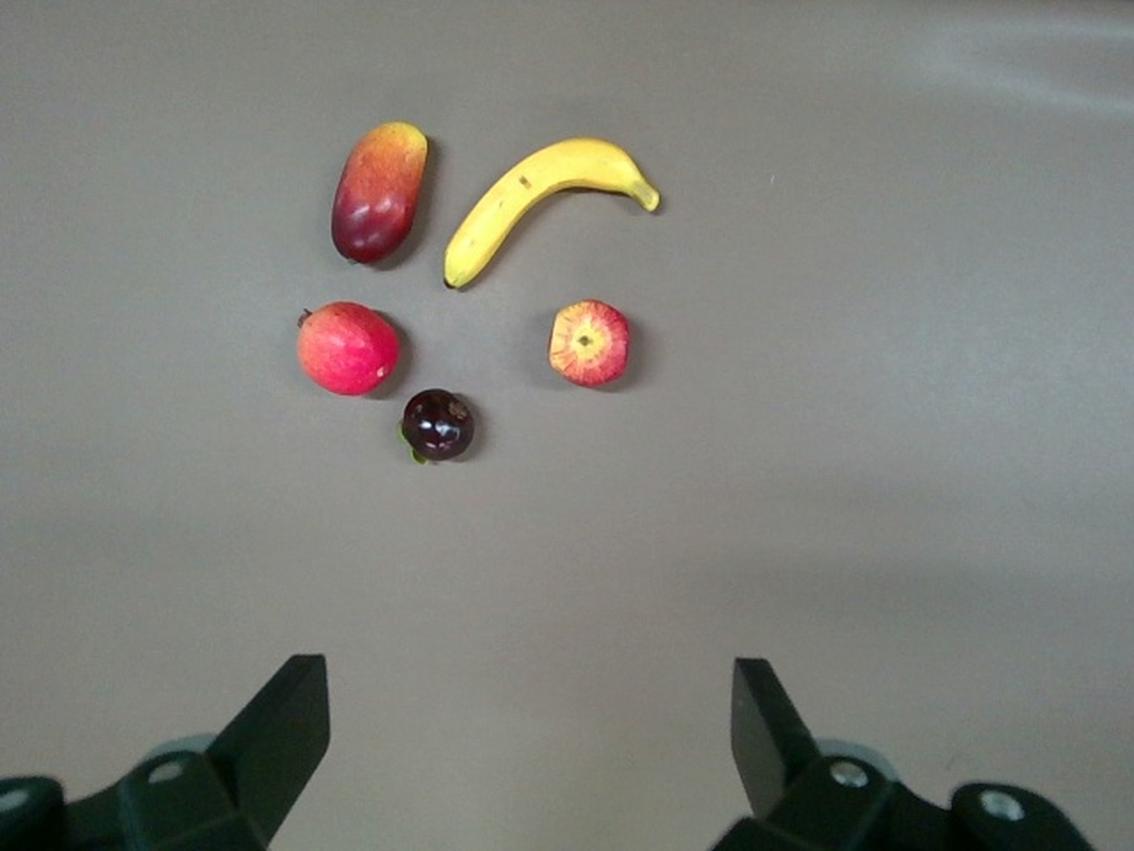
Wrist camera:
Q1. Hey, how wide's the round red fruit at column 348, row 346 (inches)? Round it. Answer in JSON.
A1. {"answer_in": 3}

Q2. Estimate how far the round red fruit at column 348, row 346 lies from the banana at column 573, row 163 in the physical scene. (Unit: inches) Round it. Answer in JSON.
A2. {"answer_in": 9}

